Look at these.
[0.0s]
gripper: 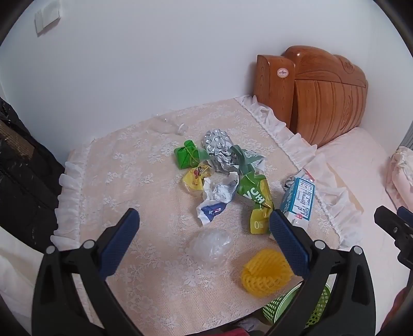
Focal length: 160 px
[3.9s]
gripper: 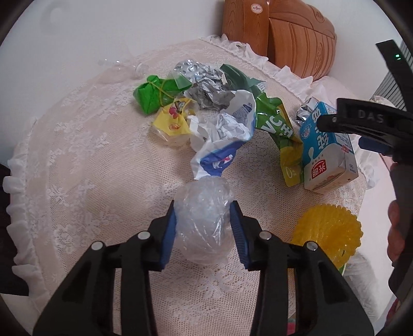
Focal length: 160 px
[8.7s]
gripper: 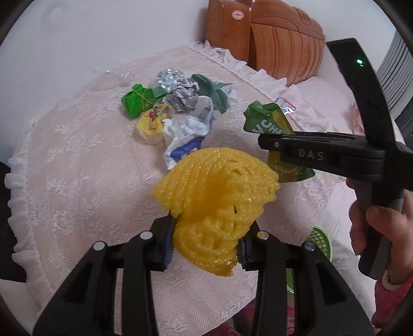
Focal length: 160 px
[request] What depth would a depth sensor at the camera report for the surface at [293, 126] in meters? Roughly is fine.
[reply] Roughly 0.27 metres
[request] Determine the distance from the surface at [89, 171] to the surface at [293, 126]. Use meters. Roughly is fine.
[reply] Roughly 0.37 metres
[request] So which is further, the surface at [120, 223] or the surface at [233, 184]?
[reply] The surface at [120, 223]
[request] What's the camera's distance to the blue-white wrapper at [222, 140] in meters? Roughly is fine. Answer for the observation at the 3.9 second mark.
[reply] Roughly 0.13 metres
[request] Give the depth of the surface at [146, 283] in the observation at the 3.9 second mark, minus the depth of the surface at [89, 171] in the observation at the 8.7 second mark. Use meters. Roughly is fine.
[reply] -0.15 metres
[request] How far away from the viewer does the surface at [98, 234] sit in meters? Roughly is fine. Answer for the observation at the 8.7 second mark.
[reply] Roughly 0.16 metres
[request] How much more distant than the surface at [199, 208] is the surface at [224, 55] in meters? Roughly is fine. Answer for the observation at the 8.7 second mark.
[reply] Roughly 0.28 metres
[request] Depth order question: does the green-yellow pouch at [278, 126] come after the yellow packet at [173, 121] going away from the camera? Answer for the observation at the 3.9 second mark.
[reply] No
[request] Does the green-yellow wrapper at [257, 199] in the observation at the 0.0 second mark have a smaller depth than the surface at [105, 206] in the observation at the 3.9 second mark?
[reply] No
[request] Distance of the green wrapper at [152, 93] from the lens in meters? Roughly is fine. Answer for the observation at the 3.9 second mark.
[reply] Roughly 0.20 metres
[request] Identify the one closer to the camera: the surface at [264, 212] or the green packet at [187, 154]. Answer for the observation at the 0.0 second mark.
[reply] The surface at [264, 212]
